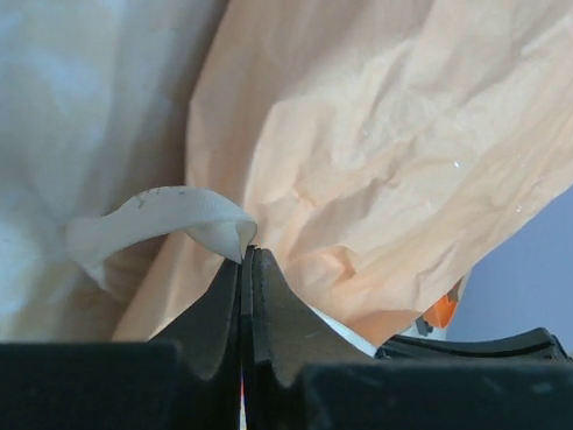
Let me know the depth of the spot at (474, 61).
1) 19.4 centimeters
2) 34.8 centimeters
1) 19.4 centimeters

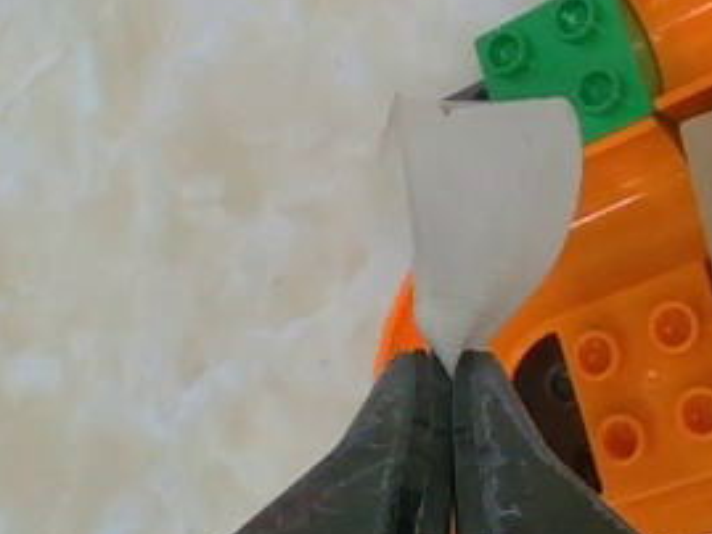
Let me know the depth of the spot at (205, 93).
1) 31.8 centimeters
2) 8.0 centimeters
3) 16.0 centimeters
1) 31.8 centimeters

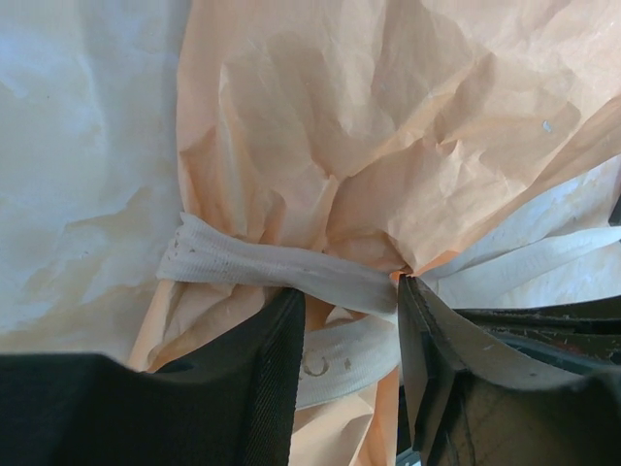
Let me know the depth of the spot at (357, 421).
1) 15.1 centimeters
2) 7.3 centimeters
1) 15.1 centimeters

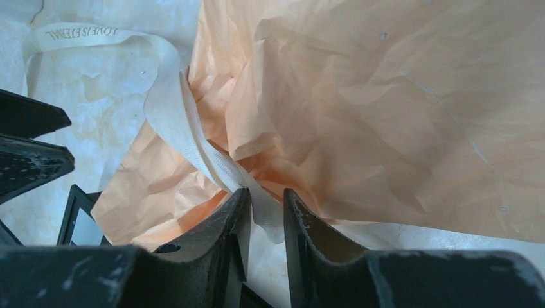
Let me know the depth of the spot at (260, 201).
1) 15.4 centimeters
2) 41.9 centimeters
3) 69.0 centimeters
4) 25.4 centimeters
1) 15.4 centimeters

